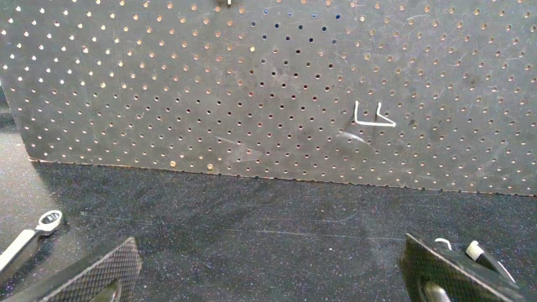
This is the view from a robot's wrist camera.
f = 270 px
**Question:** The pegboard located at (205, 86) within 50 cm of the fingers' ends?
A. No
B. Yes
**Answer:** B.

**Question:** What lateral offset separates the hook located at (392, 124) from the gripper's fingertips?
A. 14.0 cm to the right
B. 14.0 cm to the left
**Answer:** A.

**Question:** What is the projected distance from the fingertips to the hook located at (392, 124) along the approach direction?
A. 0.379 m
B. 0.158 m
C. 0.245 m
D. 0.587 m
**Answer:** C.

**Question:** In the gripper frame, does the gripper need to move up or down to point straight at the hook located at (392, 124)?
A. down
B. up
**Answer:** A.

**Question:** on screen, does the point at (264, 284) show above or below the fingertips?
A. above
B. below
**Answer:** B.

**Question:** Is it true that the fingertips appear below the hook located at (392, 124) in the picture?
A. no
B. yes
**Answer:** B.

